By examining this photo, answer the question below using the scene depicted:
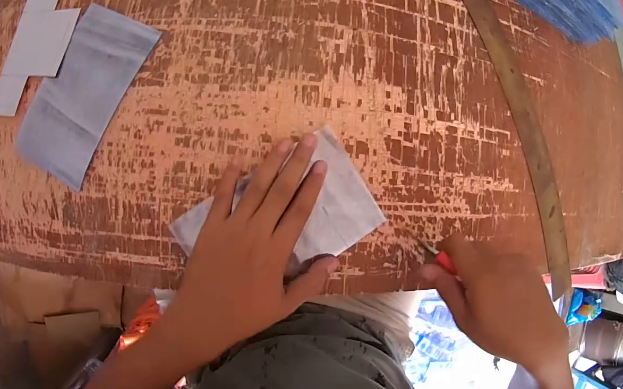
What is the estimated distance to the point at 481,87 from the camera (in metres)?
0.321

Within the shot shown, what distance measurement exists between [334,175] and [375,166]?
0.130ft

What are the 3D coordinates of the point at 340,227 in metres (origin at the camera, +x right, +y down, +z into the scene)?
(0.027, 0.031, 0.300)

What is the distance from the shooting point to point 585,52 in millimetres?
354

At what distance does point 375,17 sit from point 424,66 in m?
0.073

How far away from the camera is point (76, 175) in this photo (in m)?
0.246

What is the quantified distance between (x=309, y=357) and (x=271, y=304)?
12.5cm

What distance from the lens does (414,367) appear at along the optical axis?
4.034 ft

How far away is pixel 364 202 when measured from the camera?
0.298 m

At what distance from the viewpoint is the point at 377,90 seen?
30.0 cm

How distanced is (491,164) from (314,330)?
294mm

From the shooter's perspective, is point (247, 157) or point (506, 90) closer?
point (247, 157)

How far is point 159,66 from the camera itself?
26.2 cm

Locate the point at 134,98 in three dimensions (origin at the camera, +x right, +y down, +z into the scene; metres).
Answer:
(-0.163, -0.087, 0.259)

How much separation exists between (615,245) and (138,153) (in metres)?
0.700

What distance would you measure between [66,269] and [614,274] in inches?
53.47

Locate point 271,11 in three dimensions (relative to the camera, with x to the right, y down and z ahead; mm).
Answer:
(-41, -177, 280)

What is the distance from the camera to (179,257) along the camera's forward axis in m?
0.272

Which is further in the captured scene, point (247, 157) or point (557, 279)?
point (557, 279)

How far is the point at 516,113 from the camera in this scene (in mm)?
328
